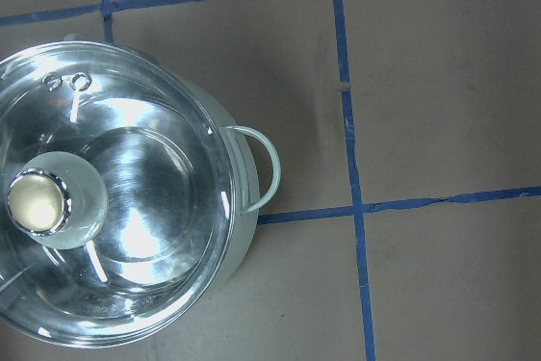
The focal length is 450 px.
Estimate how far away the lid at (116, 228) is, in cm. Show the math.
Real size ≈ 23.2 cm
Opposite edges: (116, 47), (116, 343)
Apparent size = 343 - 47 = 296 px
Distance = focal length * real size / apparent size = 450 * 23.2 / 296 = 35.3 cm
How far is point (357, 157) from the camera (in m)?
0.473
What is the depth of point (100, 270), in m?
0.417
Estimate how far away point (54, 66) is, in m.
0.352
